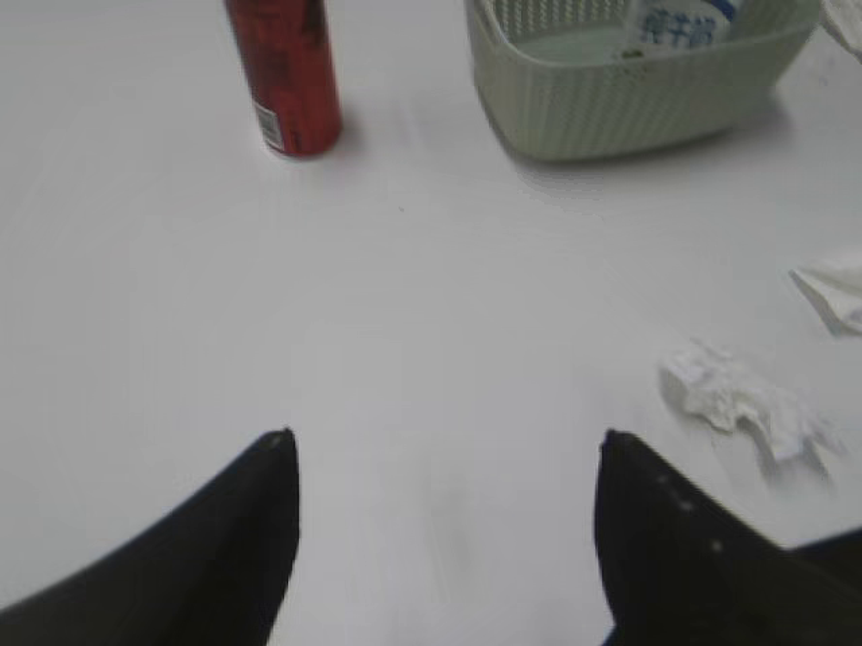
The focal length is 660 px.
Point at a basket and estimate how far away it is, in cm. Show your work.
Position in the image: (633, 101)
Edge pixels: (476, 80), (776, 80)
Size in the image = 776 - 476 = 300 px
Real size ≈ 18.6 cm
Depth = focal length * real size / size in the image = 660 * 18.6 / 300 = 40.9 cm
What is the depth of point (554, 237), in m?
0.43
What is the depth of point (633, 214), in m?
0.44
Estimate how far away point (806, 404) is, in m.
0.36
